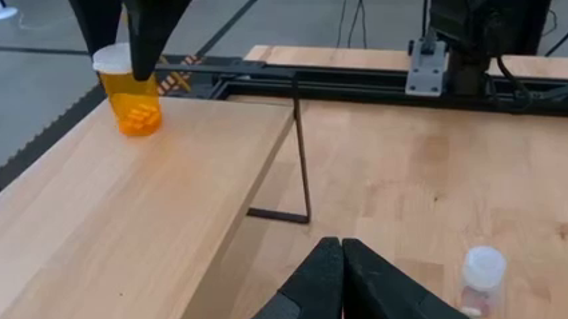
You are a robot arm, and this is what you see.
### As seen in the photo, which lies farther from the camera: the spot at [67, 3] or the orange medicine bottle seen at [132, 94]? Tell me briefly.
The spot at [67, 3], it's more distant.

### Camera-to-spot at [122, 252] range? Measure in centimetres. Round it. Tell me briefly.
Somewhere near 27 cm.

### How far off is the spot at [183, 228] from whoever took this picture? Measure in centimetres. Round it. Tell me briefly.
28 cm.

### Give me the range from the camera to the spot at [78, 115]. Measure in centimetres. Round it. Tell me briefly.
The camera is 237 cm from the spot at [78, 115].

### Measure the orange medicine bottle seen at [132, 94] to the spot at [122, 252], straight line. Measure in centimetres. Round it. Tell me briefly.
Around 14 cm, point to point.

